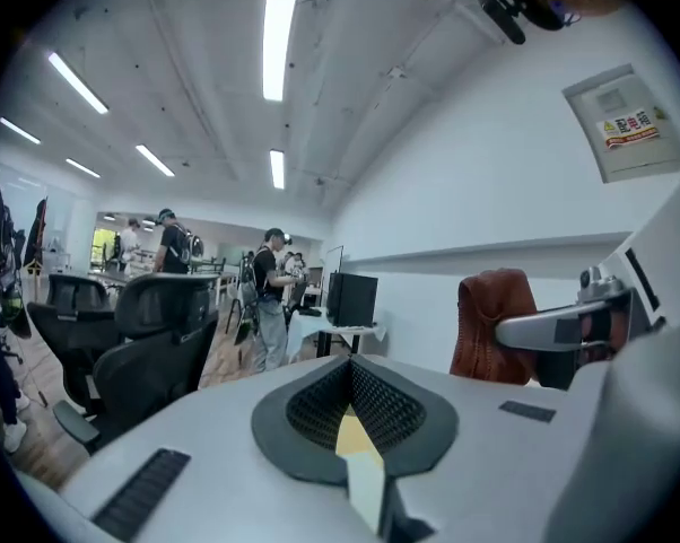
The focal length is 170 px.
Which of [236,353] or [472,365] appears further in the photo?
[236,353]

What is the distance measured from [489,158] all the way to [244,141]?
3.81 meters

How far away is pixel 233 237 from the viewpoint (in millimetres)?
4467

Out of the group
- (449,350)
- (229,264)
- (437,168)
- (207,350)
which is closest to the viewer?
(207,350)

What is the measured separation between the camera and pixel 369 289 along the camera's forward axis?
1.57 metres

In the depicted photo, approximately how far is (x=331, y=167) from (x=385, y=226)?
2.10 metres

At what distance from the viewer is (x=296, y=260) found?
13.767 ft

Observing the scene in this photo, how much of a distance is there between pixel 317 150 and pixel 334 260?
6.726ft

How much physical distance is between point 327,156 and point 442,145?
7.523 ft

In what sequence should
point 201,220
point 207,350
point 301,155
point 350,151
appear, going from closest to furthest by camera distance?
point 207,350 → point 350,151 → point 301,155 → point 201,220

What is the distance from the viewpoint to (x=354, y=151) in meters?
2.39

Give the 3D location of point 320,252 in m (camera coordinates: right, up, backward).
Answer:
(-0.598, 0.580, -5.097)

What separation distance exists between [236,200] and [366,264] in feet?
13.17

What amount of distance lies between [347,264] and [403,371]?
3.20m

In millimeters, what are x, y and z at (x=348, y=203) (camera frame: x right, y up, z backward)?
(174, 1451, -3489)

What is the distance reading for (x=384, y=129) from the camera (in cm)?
183.8

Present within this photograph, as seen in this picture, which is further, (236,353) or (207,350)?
(236,353)

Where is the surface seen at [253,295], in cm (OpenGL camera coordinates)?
(-83.3, -22.9, -154.8)

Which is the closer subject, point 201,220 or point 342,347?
point 342,347

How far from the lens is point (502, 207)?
659 millimetres

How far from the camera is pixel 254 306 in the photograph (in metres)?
1.55

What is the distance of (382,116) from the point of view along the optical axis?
1642 millimetres

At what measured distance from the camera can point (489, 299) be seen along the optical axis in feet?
0.42
